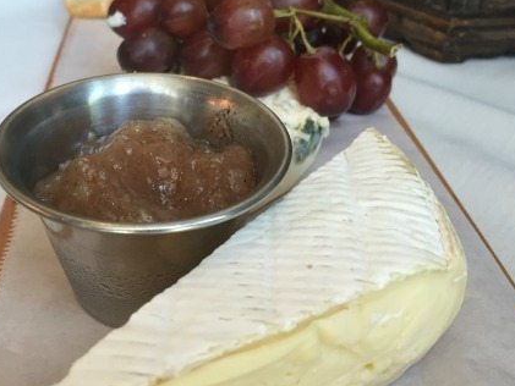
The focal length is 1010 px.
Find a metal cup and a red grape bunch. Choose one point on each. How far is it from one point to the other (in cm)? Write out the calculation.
Metal cup: pixel (132, 247), depth: about 24.9 cm
Red grape bunch: pixel (264, 29), depth: about 32.6 cm
Difference across the image: about 7.2 cm
Depth difference = 32.6 - 24.9 = 7.7 cm
Straight-line distance = sqrt(difference across the image^2 + depth difference^2) = sqrt(7.2^2 + 7.7^2) = 10.5 cm
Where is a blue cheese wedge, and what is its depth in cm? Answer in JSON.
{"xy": [297, 131], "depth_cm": 31.5}
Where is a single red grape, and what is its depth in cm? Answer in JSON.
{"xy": [324, 82], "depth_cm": 32.6}
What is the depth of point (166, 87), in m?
0.295
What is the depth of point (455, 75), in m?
0.399
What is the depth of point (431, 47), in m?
0.402
